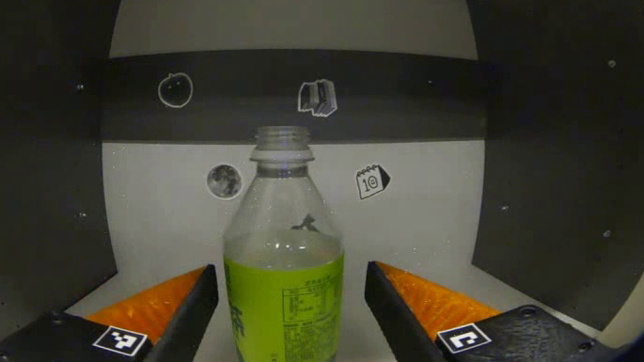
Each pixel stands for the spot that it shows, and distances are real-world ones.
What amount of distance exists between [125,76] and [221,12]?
140 mm

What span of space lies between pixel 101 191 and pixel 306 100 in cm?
27.1

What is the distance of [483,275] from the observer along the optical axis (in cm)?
34.0

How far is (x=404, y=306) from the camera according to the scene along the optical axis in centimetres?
11.2

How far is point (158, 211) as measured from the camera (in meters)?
0.313

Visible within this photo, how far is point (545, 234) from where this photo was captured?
0.242m

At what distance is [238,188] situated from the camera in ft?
1.057

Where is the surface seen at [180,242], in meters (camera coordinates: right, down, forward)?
(-0.163, 0.087, 0.324)

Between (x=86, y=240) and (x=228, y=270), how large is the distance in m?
0.249

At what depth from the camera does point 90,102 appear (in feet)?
0.821

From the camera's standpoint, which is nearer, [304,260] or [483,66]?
[304,260]

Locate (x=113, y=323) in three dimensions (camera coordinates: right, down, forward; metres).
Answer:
(-0.076, 0.067, 0.084)

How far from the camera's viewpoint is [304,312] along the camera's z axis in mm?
123

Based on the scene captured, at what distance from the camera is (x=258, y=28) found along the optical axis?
0.290m

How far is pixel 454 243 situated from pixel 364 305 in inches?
6.07

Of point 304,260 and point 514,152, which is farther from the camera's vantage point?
point 514,152

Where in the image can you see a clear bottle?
(283, 283)

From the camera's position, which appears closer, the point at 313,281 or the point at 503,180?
the point at 313,281
